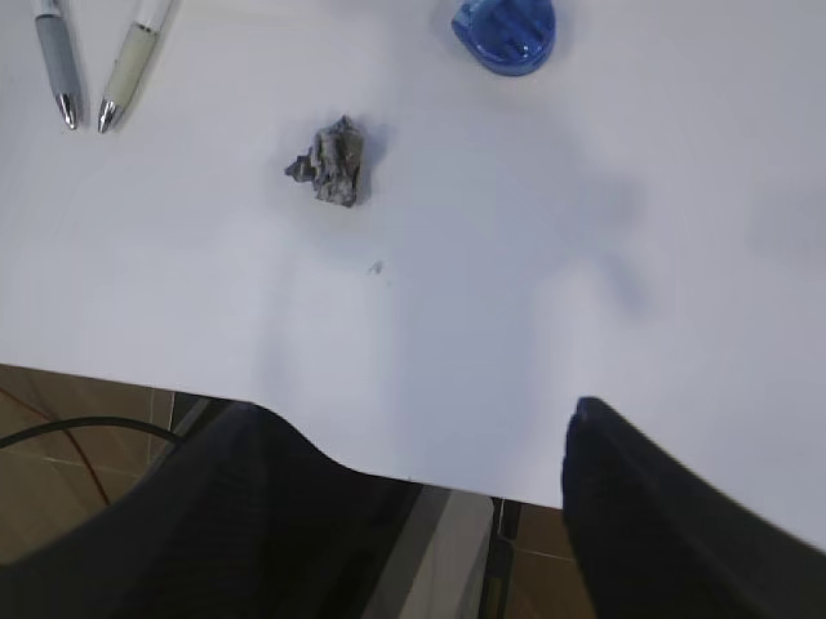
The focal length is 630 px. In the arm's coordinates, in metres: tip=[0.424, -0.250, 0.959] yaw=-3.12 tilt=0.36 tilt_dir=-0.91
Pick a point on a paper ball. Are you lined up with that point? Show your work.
Paper ball: at (333, 163)
Going straight down, the gripper lands at: (484, 289)
Offset right in the image ≈ -0.065 m
Offset up in the image ≈ 0.056 m
Image right, in the arm's axes = (cos(yaw), sin(yaw)) = (cos(-3.12), sin(-3.12)) = (-1.000, -0.022)
Image up, in the arm's axes = (-sin(yaw), cos(yaw)) = (0.022, -1.000)
Move = offset right × image right + offset up × image up = -0.065 × (-1.000, -0.022) + 0.056 × (0.022, -1.000) = (0.066, -0.055) m
New position = tip + move = (0.424, -0.250) + (0.066, -0.055) = (0.490, -0.305) m
Length of the move = √(0.066² + (-0.055)²) = 0.086 m
Lined up (within 0.02 m)? 0.086 ≥ 0.02, so no
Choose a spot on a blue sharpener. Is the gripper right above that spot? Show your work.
Blue sharpener: at (503, 29)
Going straight down, the gripper lands at: (484, 289)
Offset right in the image ≈ 0.006 m
Offset up in the image ≈ 0.110 m
Image right, in the arm's axes = (cos(yaw), sin(yaw)) = (cos(-3.12), sin(-3.12)) = (-1.000, -0.022)
Image up, in the arm's axes = (-sin(yaw), cos(yaw)) = (0.022, -1.000)
Move = offset right × image right + offset up × image up = 0.006 × (-1.000, -0.022) + 0.110 × (0.022, -1.000) = (-0.004, -0.110) m
New position = tip + move = (0.424, -0.250) + (-0.004, -0.110) = (0.420, -0.360) m
Length of the move = √((-0.004)² + (-0.110)²) = 0.110 m
Lined up (within 0.02 m)? 0.110 ≥ 0.02, so no
